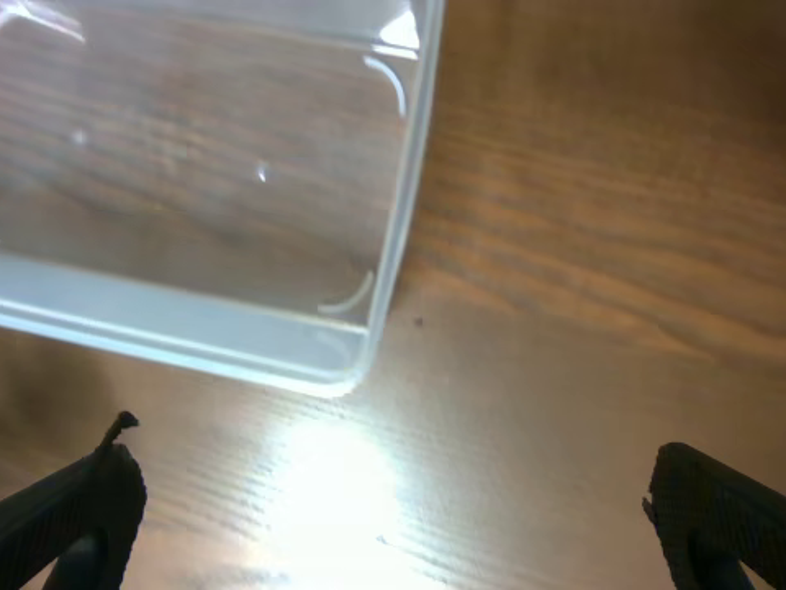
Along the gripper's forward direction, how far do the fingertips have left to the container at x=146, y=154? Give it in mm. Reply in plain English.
In the pointing direction, the distance still to close between the jaws and the container is 255 mm.
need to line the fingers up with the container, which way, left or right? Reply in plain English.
Relative to the end effector, the container falls on the left.
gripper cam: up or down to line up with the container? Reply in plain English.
Per the wrist feed, pointing the jaws at the container needs a move up.
